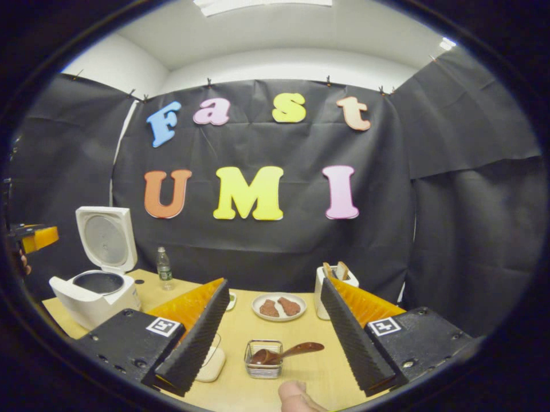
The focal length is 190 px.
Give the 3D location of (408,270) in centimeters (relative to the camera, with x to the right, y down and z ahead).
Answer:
(76.3, 41.0, 76.9)

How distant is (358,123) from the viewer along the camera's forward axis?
89.6 centimetres

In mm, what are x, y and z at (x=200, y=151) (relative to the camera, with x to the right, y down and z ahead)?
(-419, -351, 931)

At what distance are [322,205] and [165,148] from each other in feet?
3.272

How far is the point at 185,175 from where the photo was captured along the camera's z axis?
0.925 metres

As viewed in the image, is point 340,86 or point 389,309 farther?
point 340,86

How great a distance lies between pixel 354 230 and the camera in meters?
0.872

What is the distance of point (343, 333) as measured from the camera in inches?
3.17

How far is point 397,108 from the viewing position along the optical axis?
0.819 metres

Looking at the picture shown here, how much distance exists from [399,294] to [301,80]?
1657 millimetres

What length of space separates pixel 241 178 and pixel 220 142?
10.82 inches

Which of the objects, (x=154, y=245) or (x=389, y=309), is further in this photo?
(x=154, y=245)

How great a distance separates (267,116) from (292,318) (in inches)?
43.56

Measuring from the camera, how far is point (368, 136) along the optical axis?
2.863 ft

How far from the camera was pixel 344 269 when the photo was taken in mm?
576

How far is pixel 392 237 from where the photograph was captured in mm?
830
